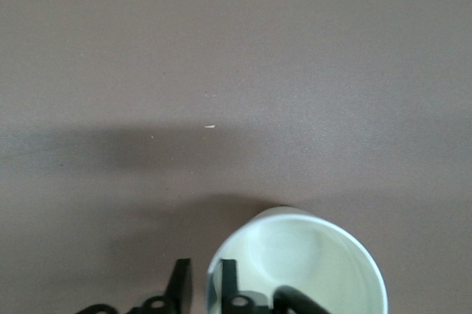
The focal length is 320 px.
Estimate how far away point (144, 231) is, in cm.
21.7
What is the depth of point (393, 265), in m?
0.217
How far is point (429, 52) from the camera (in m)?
0.208
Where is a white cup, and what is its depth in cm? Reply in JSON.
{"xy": [286, 247], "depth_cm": 19.9}
